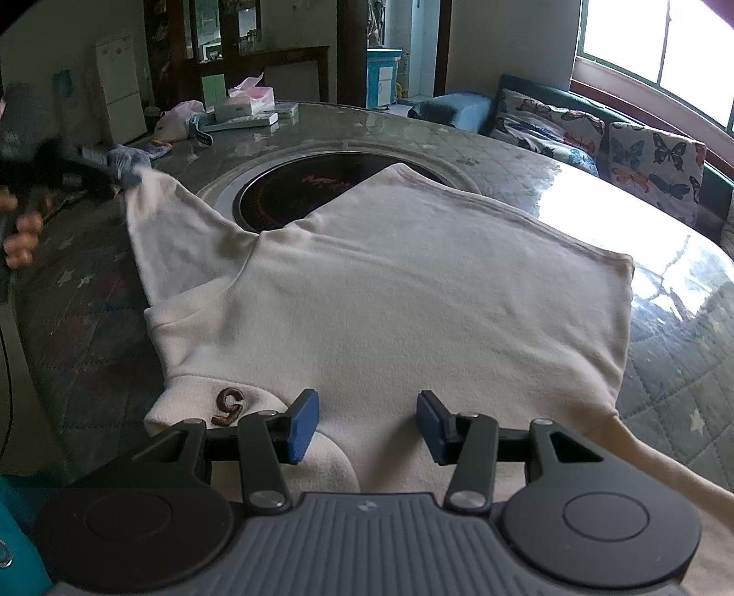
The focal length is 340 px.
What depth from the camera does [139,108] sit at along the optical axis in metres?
2.914

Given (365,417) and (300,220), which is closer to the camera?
(365,417)

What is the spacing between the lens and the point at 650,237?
325mm

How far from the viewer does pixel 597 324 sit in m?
0.207

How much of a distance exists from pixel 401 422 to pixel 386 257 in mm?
136

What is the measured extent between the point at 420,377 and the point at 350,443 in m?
0.052

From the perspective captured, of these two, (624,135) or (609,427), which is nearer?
(609,427)

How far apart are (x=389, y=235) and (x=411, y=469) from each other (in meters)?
0.191

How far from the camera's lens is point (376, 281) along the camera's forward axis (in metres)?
0.233

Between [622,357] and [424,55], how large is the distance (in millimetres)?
4676

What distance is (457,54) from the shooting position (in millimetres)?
1582

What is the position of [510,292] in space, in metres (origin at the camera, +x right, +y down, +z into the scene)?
(0.101, -0.019, 0.228)

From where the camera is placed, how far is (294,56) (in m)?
1.968

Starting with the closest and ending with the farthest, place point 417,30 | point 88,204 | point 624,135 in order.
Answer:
point 88,204 < point 624,135 < point 417,30

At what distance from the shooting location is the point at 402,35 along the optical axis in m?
3.126

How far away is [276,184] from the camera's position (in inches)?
14.22

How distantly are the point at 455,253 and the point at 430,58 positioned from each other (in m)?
4.468

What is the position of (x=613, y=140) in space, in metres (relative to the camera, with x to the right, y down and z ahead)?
(1.296, -0.944, 1.262)

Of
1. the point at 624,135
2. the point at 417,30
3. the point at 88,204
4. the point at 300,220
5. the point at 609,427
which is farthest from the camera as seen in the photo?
the point at 417,30

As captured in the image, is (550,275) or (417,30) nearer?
(550,275)

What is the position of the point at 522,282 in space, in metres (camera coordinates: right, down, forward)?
(0.116, -0.028, 0.236)

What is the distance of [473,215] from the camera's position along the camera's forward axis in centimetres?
30.4

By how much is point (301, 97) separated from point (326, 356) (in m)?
2.792
